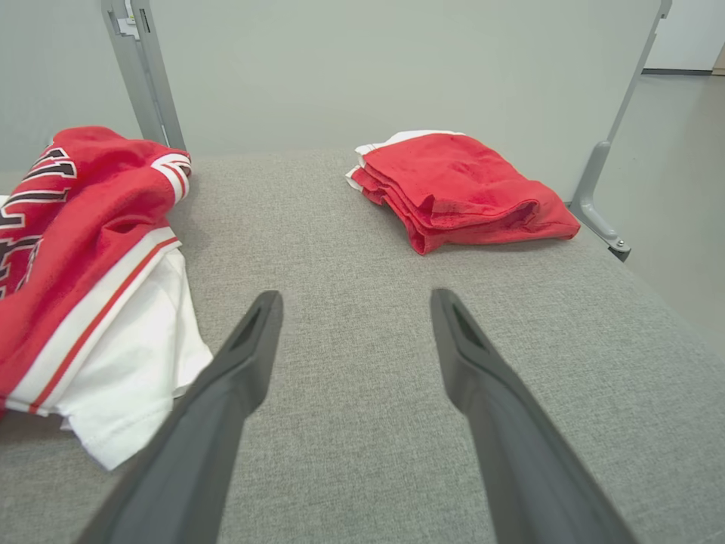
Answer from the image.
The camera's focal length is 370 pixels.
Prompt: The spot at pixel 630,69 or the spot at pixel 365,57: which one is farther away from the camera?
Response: The spot at pixel 630,69.

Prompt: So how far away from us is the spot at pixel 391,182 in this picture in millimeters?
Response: Around 318 millimetres.

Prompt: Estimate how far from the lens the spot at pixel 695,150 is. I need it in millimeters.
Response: Around 2316 millimetres.

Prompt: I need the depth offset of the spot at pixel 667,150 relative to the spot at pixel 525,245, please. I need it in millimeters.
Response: Around 1984 millimetres.

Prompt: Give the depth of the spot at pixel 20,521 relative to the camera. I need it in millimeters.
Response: Around 150 millimetres.

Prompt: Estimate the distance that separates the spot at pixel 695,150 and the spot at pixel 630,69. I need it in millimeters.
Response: Around 2109 millimetres.

